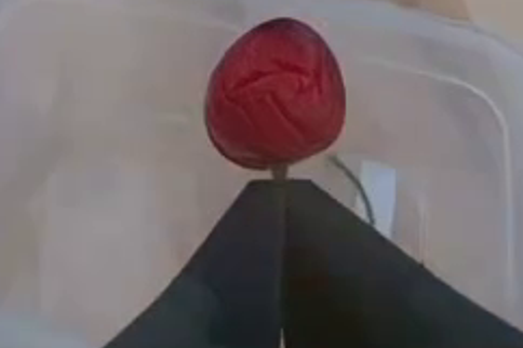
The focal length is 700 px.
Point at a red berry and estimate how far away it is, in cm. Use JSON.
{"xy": [275, 91], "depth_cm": 13.6}
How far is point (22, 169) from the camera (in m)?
0.229
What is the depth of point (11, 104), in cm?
24.5
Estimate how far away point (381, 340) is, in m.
0.061
